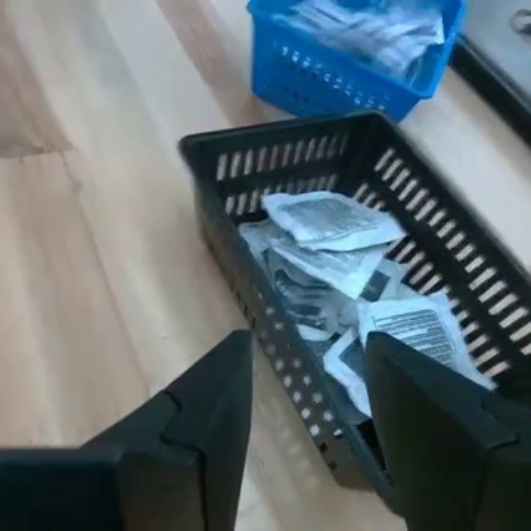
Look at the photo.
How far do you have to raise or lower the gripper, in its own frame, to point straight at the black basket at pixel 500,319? Down 1.5 inches
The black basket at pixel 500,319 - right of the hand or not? Yes
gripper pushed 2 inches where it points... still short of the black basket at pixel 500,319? Yes
